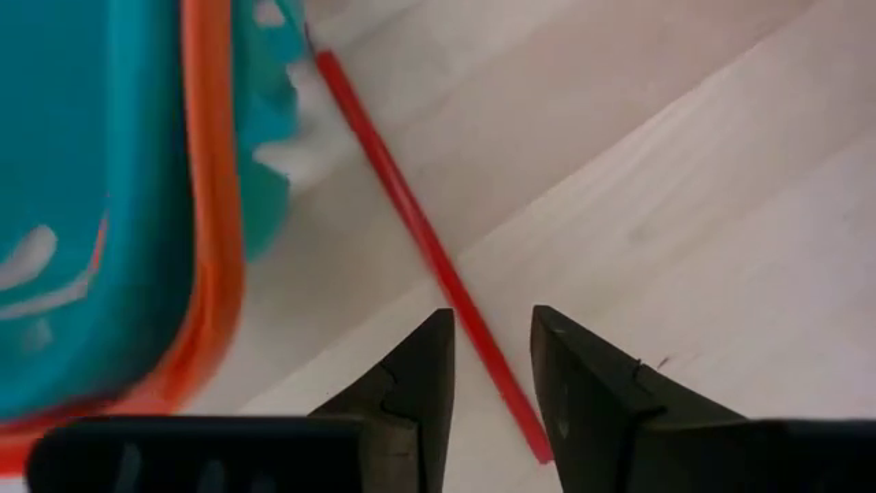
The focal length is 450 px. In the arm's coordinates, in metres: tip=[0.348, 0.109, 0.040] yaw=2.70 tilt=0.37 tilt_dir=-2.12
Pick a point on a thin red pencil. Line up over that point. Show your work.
Thin red pencil: pixel (330, 67)
Spot straight below the gripper: (465, 308)
Error right in the picture: about -0.046 m
Error up in the picture: about 0.084 m
Picture right, in the arm's axes = (cos(yaw), sin(yaw)) = (cos(2.70), sin(2.70)) = (-0.904, 0.427)
Picture up, in the arm's axes = (-sin(yaw), cos(yaw)) = (-0.427, -0.904)
Move = error right * picture right + error up * picture up = -0.046 * (-0.904, 0.427) + 0.084 * (-0.427, -0.904) = (0.006, -0.096) m
Goal = tip + move = (0.348, 0.109) + (0.006, -0.096) = (0.354, 0.013) m
Length of the move = sqrt(0.006^2 + (-0.096)^2) = 0.096 m
Lined up before the move (within 0.02 m)? 0.096 >= 0.02, so no
